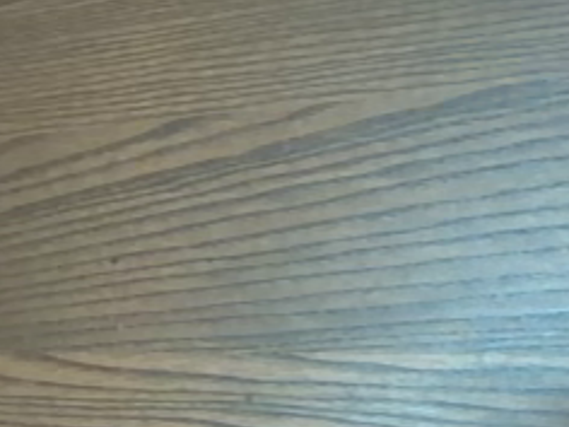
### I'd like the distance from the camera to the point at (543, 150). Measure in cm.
34.1

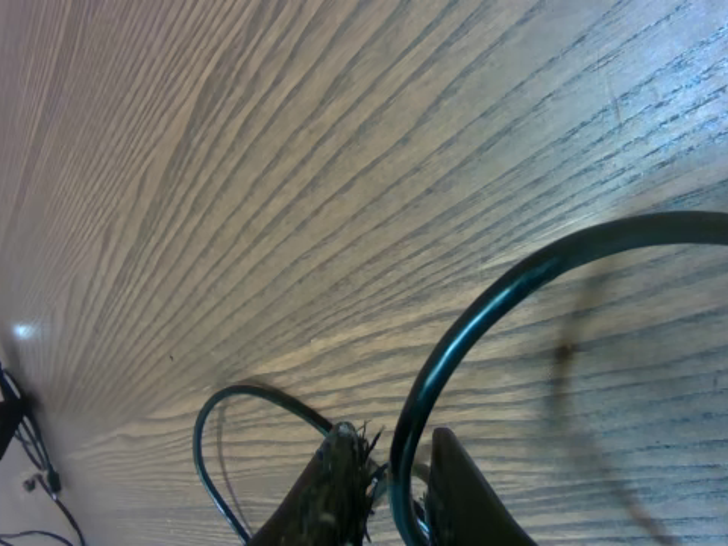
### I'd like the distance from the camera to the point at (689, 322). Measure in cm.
11.2

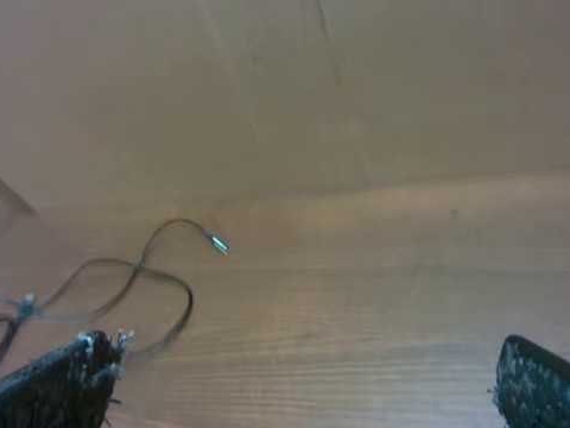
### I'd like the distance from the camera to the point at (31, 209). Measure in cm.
95.4

